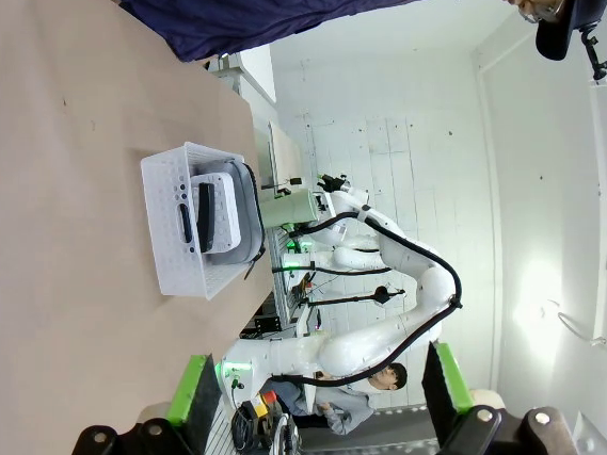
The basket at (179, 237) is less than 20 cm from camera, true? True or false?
False
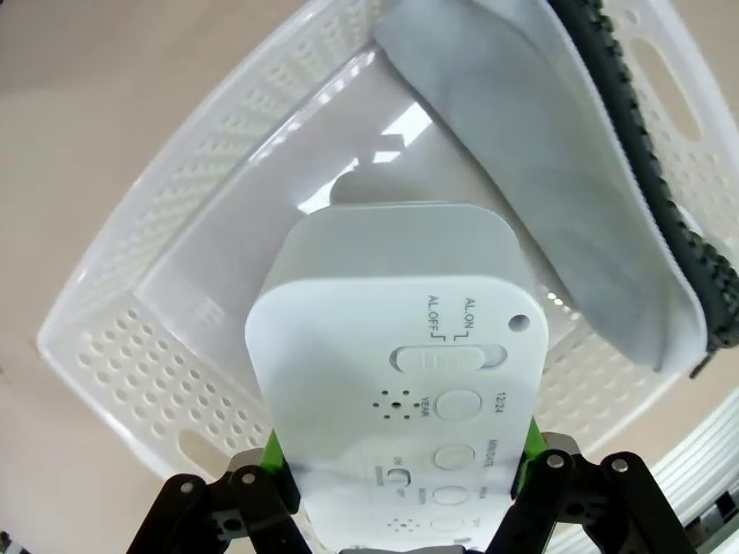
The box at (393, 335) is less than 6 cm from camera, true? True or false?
False
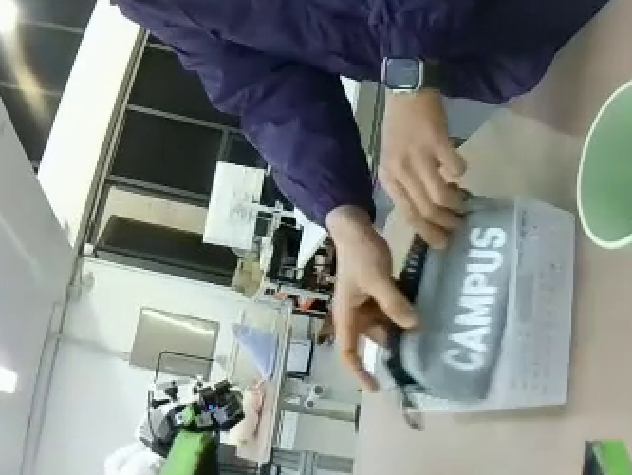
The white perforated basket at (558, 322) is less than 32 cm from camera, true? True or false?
False
